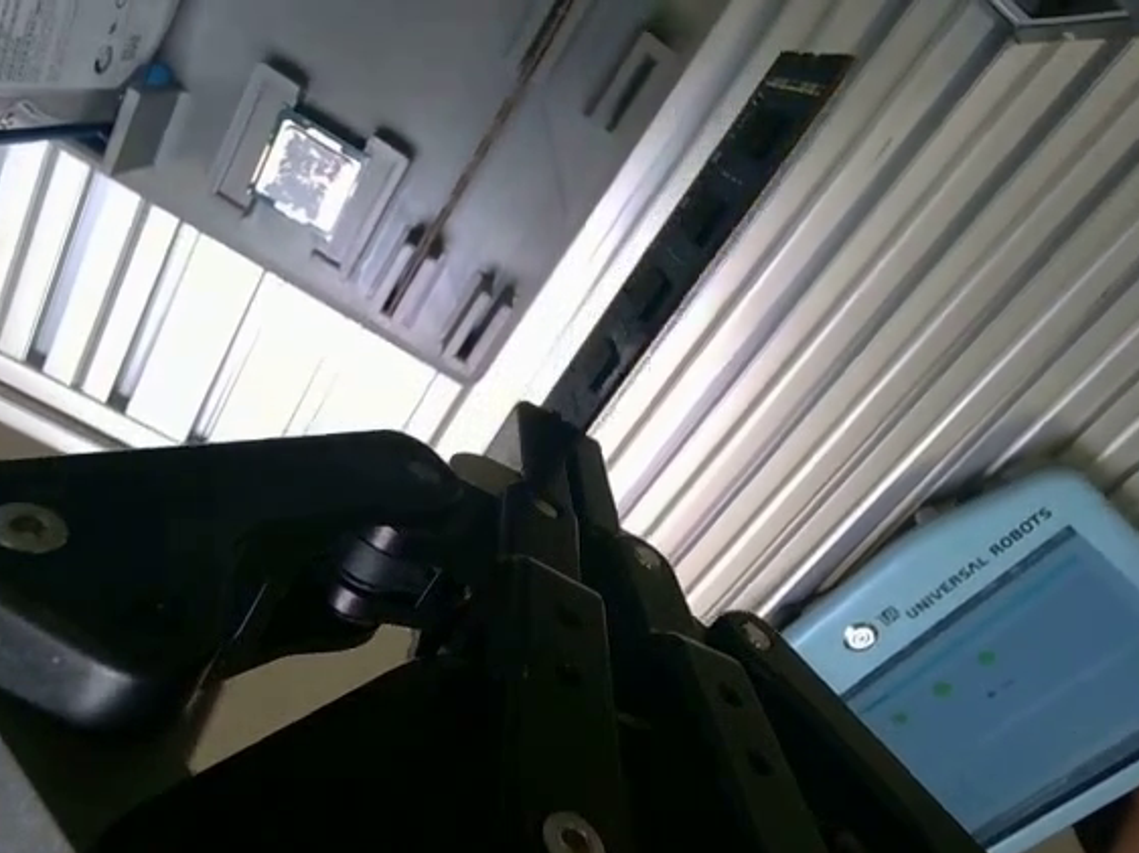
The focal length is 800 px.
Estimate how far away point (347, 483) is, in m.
0.100
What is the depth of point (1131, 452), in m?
0.384
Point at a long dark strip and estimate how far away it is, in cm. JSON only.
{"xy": [684, 252], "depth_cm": 14.0}
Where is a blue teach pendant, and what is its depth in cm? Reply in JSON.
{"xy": [988, 649], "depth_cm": 40.4}
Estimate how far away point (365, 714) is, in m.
0.077
